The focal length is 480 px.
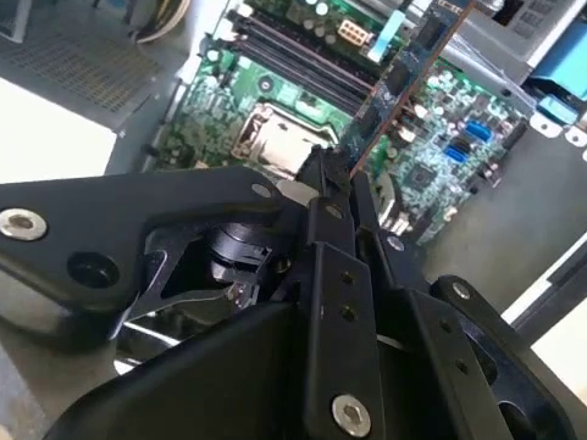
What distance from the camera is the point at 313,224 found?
0.114 metres

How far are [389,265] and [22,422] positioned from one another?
0.256 feet

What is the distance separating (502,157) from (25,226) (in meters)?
0.378

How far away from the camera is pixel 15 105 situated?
0.232 meters

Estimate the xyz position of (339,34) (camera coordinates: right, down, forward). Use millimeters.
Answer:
(33, -131, 334)

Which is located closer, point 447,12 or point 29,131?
point 447,12

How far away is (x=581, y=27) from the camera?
7.97 inches

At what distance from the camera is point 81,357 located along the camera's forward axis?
6.9cm

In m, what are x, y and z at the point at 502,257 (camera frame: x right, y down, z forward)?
(0.148, 0.027, 0.336)

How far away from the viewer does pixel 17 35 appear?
21.5cm

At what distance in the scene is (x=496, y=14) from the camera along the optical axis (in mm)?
279

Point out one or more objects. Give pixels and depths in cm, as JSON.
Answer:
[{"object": "motherboard", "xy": [284, 94], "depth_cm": 36.9}, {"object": "memory stick", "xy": [419, 56], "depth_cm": 14.0}]

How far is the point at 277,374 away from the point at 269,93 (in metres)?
0.319

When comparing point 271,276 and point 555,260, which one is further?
point 555,260

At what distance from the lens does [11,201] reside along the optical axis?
7.4cm

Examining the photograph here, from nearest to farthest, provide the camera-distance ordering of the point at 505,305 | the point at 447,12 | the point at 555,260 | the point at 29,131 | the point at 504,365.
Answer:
the point at 504,365 → the point at 447,12 → the point at 29,131 → the point at 555,260 → the point at 505,305

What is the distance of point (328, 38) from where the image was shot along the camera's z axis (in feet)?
1.084

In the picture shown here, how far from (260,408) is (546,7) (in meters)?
0.245
